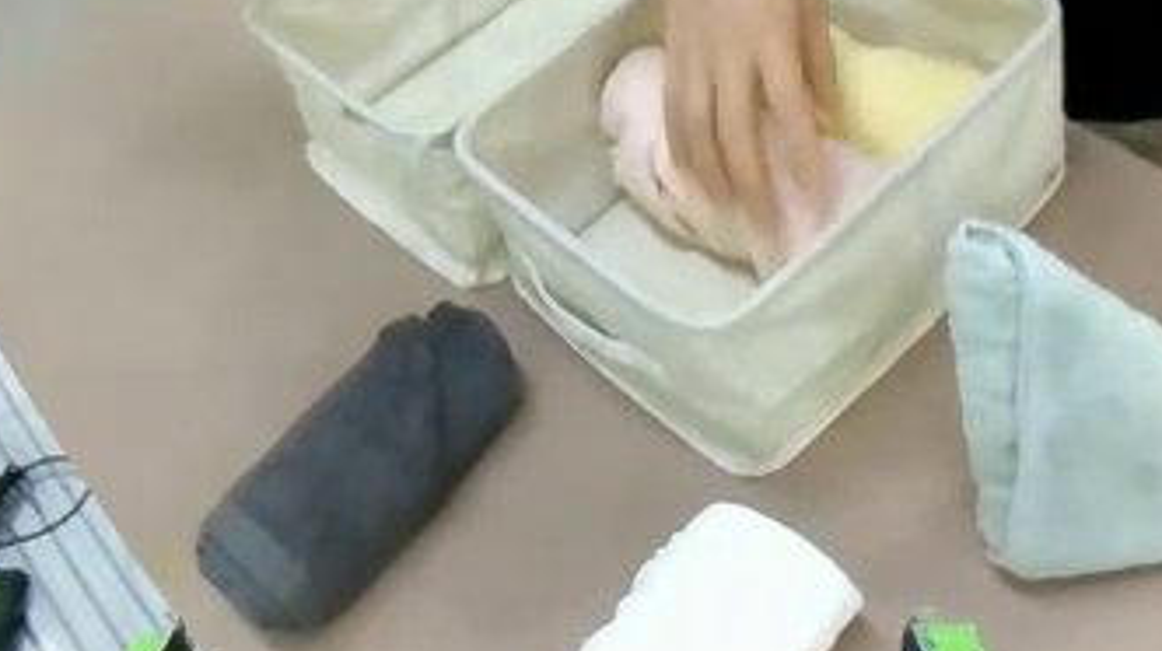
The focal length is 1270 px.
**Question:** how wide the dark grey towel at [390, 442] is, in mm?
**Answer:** 86mm

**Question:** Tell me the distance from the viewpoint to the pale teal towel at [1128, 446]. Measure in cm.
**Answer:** 51.3cm

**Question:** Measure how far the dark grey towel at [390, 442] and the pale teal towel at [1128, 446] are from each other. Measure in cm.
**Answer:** 36.8cm

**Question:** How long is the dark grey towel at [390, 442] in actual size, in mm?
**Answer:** 206mm

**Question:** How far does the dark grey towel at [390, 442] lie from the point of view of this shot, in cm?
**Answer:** 66.0cm

